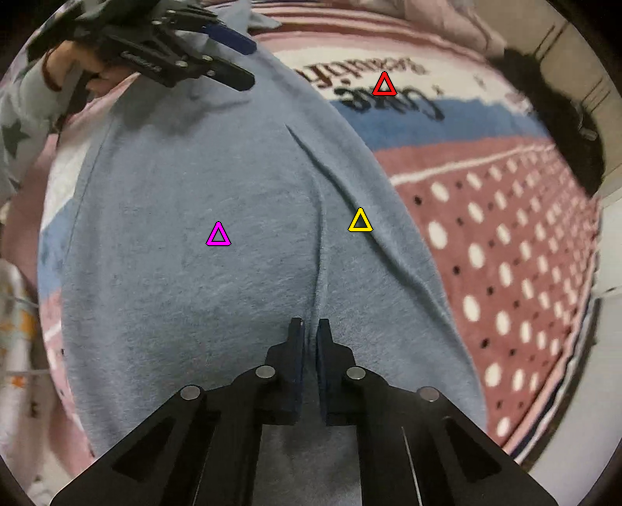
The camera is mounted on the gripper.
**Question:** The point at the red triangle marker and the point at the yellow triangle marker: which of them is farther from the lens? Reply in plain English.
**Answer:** My answer is the point at the red triangle marker.

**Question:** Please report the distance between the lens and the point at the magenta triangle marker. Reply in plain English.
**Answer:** Depth: 13.1 cm.

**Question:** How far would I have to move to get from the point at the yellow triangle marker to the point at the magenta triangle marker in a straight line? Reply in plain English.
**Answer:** The distance is about 8.4 cm.

